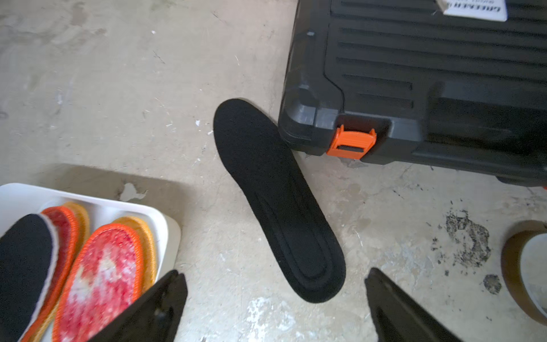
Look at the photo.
Prompt: Does the black case at <403, 70> fall inside a 9.8 cm radius around the gripper's fingertips?
Response: No.

Prompt: Determine which of the black insole at <257, 158> and the red-patterned insole at <103, 286> is closer to the gripper's fingertips and name it.
Response: The black insole.

